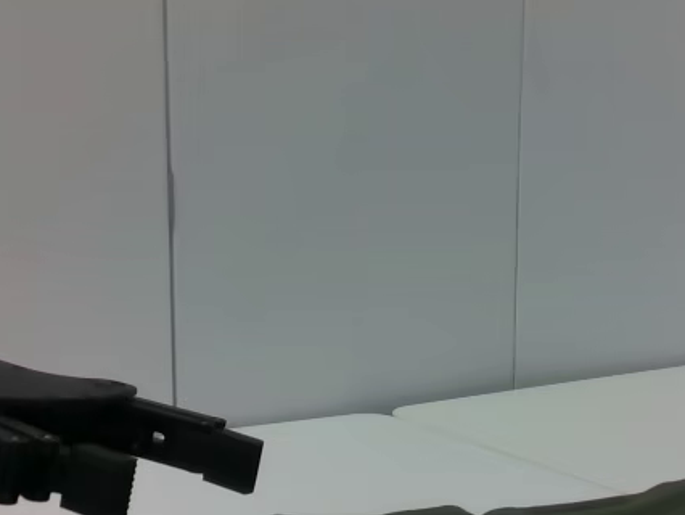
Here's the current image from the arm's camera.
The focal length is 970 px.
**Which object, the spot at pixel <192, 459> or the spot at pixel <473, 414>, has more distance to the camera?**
The spot at pixel <473, 414> is more distant.

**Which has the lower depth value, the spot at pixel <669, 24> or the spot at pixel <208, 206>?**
The nearer one is the spot at pixel <208, 206>.

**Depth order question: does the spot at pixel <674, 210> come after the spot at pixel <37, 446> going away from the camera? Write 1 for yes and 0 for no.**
1

